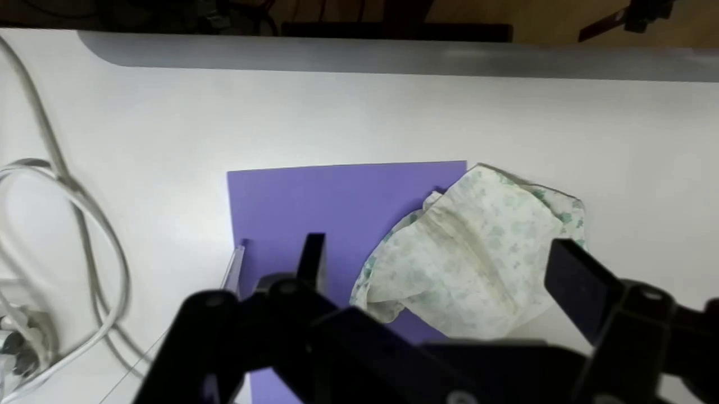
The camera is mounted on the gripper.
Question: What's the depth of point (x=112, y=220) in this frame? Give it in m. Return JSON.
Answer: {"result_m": 0.463}

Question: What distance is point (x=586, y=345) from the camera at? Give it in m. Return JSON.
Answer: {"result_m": 0.479}

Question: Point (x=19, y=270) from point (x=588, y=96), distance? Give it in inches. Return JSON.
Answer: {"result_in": 26.0}

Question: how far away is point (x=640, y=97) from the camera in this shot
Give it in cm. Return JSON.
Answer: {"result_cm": 42.5}

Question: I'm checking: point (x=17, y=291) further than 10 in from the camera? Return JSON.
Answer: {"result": true}

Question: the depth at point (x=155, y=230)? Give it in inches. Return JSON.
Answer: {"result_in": 18.2}

